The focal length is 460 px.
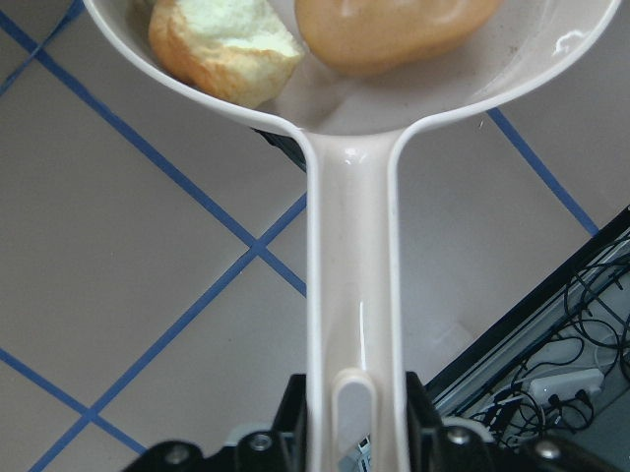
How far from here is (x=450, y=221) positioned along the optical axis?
1.411ft

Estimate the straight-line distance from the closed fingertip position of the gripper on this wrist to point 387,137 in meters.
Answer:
0.094

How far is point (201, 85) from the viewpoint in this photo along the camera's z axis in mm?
194

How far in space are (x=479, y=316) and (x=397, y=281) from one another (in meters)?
0.346

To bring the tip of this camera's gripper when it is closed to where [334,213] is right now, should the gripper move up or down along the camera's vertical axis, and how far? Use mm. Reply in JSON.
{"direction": "up", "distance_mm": 66}

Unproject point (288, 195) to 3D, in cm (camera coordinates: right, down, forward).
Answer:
(-2.4, -3.8, 41.1)

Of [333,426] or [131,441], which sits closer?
[333,426]

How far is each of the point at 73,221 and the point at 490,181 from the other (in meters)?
0.377

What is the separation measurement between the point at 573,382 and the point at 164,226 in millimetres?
1108

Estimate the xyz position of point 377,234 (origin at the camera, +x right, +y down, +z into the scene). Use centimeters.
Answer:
(2.1, -0.1, 15.5)

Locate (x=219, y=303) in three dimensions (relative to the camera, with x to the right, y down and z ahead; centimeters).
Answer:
(-9.2, 6.2, 43.2)

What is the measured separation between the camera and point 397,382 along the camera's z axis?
0.138 meters

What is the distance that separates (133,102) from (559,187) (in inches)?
15.24

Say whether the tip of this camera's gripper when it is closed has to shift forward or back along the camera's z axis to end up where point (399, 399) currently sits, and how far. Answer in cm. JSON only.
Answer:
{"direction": "back", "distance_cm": 2.4}

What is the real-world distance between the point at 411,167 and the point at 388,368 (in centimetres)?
29.7

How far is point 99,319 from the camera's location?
1.406ft

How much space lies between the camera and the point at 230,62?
0.640 feet

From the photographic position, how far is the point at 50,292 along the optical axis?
418mm

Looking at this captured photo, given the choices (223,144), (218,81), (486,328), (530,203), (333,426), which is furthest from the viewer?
(486,328)

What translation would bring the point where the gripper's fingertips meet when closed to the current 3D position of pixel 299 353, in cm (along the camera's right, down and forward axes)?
(-2.8, 5.7, 29.2)

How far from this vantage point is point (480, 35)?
0.206m

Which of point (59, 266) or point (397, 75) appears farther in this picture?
point (59, 266)

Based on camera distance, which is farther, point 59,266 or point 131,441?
point 131,441

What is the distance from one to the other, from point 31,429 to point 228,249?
272 mm

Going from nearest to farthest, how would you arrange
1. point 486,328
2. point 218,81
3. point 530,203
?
point 218,81, point 530,203, point 486,328

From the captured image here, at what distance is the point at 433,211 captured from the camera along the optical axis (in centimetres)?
42.7

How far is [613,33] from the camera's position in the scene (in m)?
0.394
